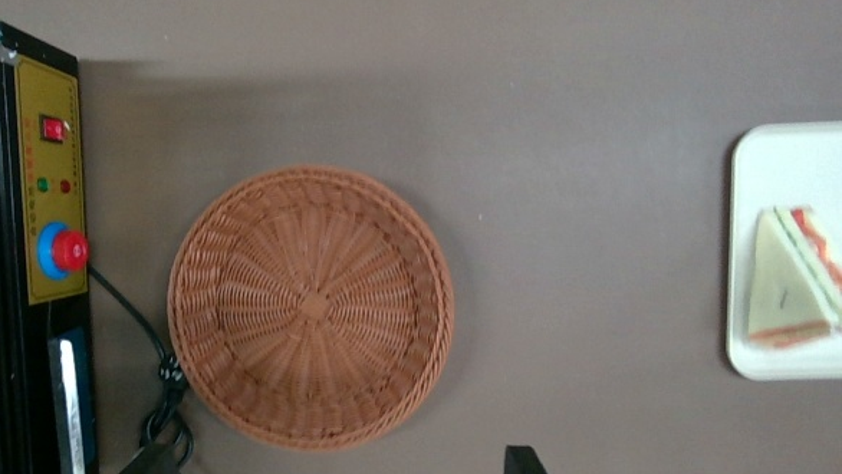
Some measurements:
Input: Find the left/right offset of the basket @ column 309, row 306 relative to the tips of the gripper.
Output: 0.068 meters to the left
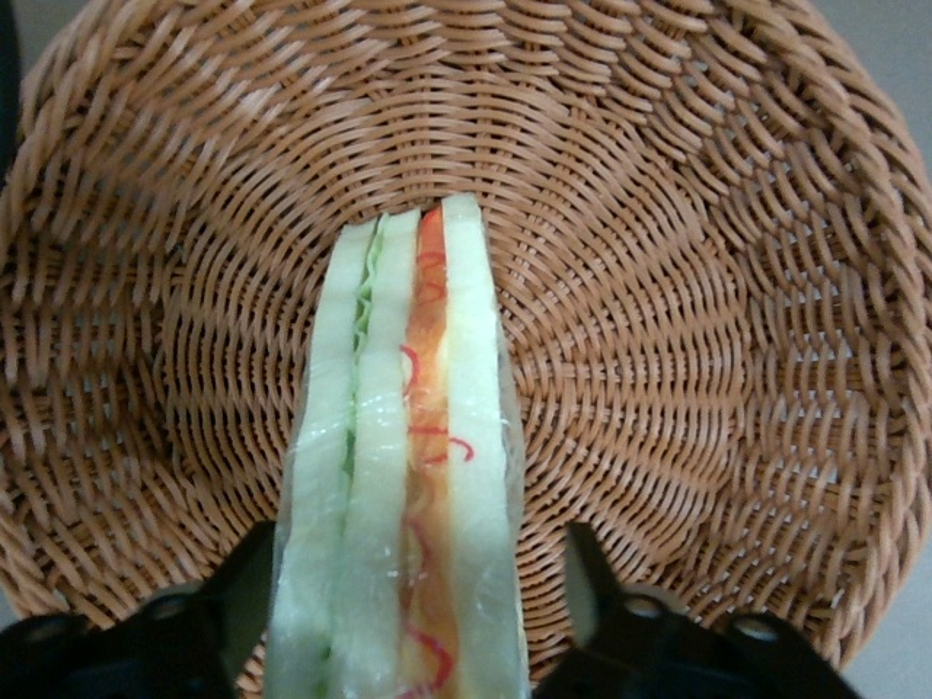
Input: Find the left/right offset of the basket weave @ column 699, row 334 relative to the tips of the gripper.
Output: 0.094 meters to the right
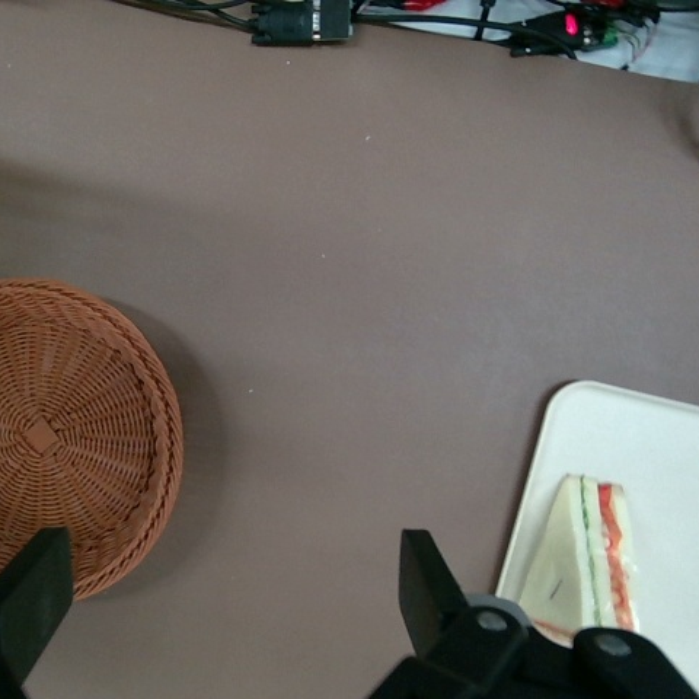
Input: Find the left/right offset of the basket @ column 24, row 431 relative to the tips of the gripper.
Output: 0.233 meters to the left
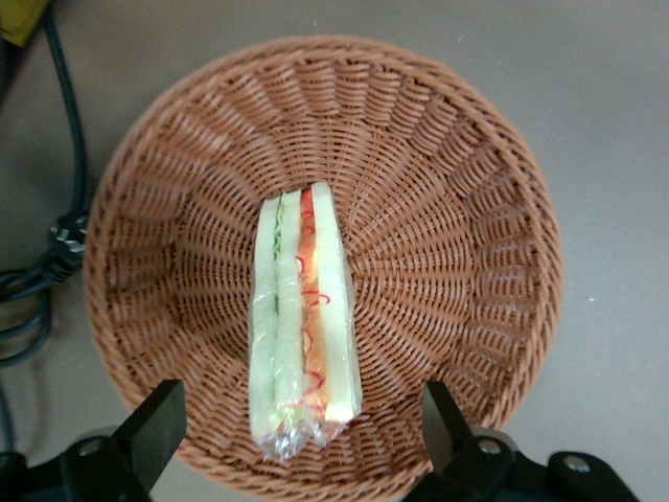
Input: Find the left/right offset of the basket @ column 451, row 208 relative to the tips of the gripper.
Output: 0.092 meters to the right
